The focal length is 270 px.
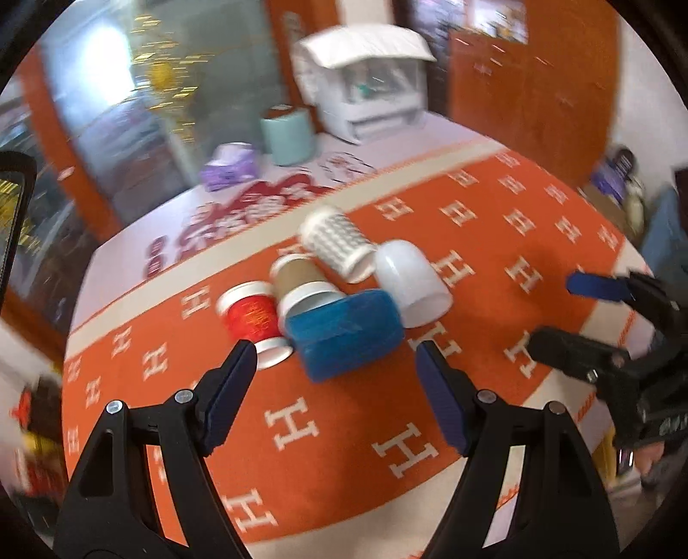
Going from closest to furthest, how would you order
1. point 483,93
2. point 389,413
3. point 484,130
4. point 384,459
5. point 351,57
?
point 384,459
point 389,413
point 351,57
point 483,93
point 484,130

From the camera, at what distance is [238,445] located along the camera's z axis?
227mm

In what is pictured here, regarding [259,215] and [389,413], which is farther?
[259,215]

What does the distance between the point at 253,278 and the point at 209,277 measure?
0.282ft

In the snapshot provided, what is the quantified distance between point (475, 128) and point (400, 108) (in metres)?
1.867

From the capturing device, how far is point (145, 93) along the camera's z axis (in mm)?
417

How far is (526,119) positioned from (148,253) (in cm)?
227.8

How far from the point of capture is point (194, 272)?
1.339ft

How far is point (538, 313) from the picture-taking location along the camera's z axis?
0.871 ft

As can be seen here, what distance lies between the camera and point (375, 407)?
241 mm

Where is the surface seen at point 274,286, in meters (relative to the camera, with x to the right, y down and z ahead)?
(-0.073, 0.018, 0.299)

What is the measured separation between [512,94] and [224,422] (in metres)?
2.284

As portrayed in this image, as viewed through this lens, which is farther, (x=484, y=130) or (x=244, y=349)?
(x=484, y=130)

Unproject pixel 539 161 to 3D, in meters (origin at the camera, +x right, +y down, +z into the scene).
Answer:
(1.529, -0.825, 1.446)

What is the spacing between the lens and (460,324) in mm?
282

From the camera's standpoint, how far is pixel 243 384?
3.89 inches

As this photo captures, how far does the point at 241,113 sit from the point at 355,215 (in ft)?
1.604

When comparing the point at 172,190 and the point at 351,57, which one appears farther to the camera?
the point at 172,190

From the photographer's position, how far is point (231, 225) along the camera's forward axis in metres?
0.475

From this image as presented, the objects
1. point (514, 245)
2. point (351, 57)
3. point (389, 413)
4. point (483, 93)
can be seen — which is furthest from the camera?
point (483, 93)

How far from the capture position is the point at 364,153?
22.69 inches

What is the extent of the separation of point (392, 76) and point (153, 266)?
699mm

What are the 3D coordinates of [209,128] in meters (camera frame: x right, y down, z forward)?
(-0.354, -0.393, 0.593)
